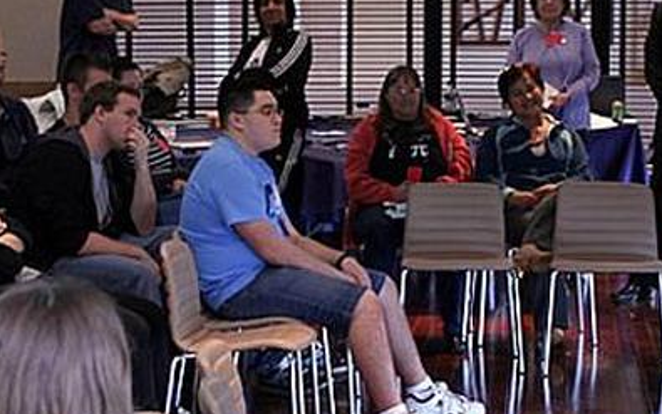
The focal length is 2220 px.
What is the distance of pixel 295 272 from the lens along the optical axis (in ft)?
26.8

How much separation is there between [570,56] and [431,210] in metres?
2.64

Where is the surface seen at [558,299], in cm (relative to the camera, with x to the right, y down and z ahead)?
(106, 43, 1046)

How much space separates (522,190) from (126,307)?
10.4ft

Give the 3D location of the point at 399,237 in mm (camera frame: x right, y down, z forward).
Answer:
(315, 139, 10257)

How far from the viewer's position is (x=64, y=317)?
366 cm

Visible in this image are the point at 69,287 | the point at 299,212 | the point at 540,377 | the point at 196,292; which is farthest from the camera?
the point at 299,212

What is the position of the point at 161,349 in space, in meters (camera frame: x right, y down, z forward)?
(-0.62, 0.53, 8.19)

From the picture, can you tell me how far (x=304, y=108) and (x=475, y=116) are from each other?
6.04 feet

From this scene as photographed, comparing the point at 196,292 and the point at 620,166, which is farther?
the point at 620,166

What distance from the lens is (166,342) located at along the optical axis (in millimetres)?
8235

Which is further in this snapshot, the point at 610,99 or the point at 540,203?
the point at 610,99

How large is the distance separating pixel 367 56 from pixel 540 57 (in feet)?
19.3

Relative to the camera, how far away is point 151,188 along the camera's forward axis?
9239mm

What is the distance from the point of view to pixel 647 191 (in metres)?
9.85

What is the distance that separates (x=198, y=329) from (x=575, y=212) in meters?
2.57

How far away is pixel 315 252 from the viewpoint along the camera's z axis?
27.7 ft

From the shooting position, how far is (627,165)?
12253 millimetres

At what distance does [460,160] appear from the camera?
1035 centimetres

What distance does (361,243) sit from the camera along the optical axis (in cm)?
1037

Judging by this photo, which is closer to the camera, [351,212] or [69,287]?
[69,287]

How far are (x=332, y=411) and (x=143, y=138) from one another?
4.67 ft

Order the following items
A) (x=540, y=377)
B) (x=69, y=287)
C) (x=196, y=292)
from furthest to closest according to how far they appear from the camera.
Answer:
(x=540, y=377), (x=196, y=292), (x=69, y=287)
